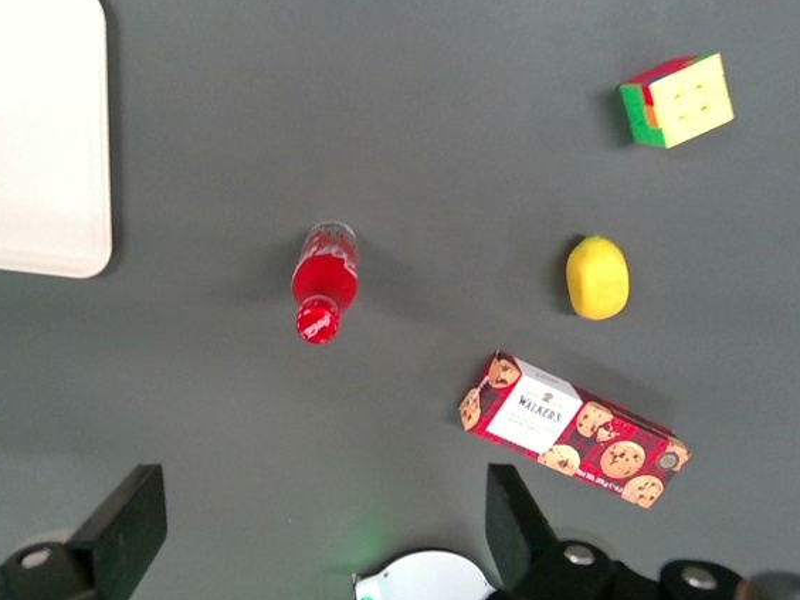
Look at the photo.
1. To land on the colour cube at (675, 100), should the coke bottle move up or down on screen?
up
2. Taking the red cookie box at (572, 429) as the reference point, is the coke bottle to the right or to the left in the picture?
left
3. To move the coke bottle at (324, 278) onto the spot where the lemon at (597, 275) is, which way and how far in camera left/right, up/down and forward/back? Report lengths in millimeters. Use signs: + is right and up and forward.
246, 4, 92
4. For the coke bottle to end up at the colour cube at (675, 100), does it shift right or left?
right
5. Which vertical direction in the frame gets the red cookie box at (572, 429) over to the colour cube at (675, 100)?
up
